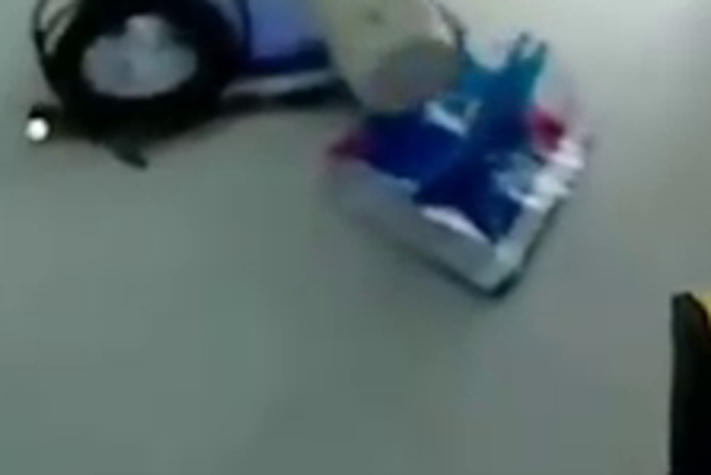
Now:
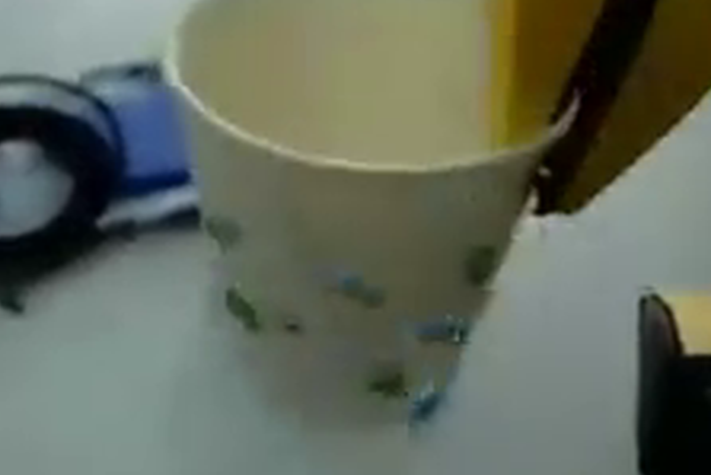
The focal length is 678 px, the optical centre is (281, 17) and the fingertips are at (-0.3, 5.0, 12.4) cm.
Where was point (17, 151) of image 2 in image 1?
[147, 25]
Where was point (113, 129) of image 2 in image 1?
[241, 13]
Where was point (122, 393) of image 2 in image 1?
[235, 248]
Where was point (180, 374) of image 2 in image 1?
[288, 237]
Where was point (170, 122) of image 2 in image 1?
[293, 15]
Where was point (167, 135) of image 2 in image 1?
[290, 26]
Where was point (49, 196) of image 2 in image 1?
[177, 66]
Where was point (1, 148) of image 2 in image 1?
[132, 21]
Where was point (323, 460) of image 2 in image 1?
[403, 340]
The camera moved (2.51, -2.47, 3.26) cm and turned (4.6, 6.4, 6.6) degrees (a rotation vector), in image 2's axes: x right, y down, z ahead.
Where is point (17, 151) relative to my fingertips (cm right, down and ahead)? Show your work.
Same point in image 1: (147, 25)
Lens distortion: too large to triangulate
Estimated depth ≈ 33.6 cm
Right of the camera ≈ -14.0 cm
Down from the camera ≈ 7.1 cm
Offset = (right, down, depth) - fingertips = (-14.0, 7.1, 33.6) - (-0.3, 5.0, 12.4) = (-13.7, 2.1, 21.2) cm
If I closed now, would that point be between the fingertips? no
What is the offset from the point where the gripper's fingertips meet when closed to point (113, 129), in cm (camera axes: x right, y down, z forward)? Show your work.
Same point in image 1: (241, 13)
Lens distortion: too large to triangulate
Estimated depth ≈ 33.0 cm
Right of the camera ≈ -8.4 cm
Down from the camera ≈ 5.6 cm
Offset = (right, down, depth) - fingertips = (-8.4, 5.6, 33.0) - (-0.3, 5.0, 12.4) = (-8.1, 0.6, 20.6) cm
If I closed now, would that point be between the fingertips? no
